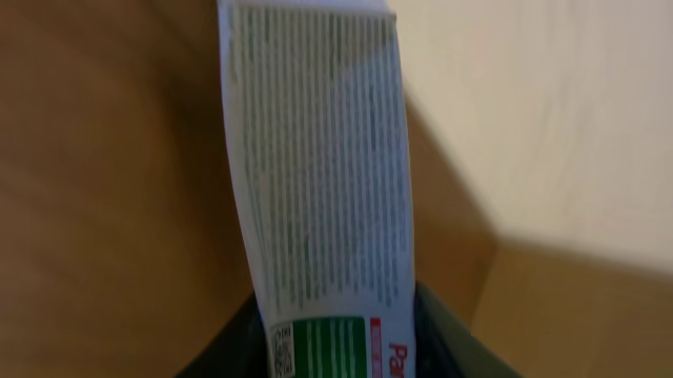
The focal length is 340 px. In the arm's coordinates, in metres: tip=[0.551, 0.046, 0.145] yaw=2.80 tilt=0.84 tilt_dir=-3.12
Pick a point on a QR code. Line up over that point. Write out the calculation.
QR code: pixel (284, 331)
Going straight down, the gripper lands at: (332, 312)
Gap right in the picture ≈ -0.021 m
Gap up in the picture ≈ 0.005 m, after correcting for the viewing angle (in raw pixels, the point is below the landing spot)
Picture right, in the arm's axes = (cos(yaw), sin(yaw)) = (cos(2.80), sin(2.80)) = (-0.942, 0.335)
Picture up, in the arm's axes = (-sin(yaw), cos(yaw)) = (-0.335, -0.942)
Move = gap right · picture right + gap up · picture up = -0.021 · (-0.942, 0.335) + 0.005 · (-0.335, -0.942) = (0.018, -0.012) m
Target = tip + move = (0.551, 0.046) + (0.018, -0.012) = (0.569, 0.034) m
Distance to move = √(0.018² + (-0.012)²) = 0.022 m
Already lined up (within 0.02 m)? 0.022 ≥ 0.02, so no
